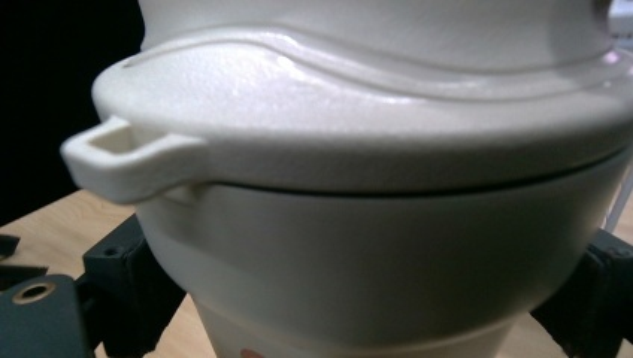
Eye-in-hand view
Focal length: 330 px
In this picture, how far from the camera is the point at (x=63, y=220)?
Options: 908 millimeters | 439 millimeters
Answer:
439 millimeters
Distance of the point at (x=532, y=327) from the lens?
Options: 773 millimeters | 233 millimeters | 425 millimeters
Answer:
233 millimeters
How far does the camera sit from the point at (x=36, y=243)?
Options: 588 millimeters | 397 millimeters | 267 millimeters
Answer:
397 millimeters
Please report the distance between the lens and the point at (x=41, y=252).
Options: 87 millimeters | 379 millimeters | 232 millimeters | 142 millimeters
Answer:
379 millimeters
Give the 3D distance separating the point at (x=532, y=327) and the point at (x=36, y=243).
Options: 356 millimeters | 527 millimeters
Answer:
527 millimeters
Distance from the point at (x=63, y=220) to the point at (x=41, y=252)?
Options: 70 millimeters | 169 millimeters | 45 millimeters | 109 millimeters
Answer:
70 millimeters
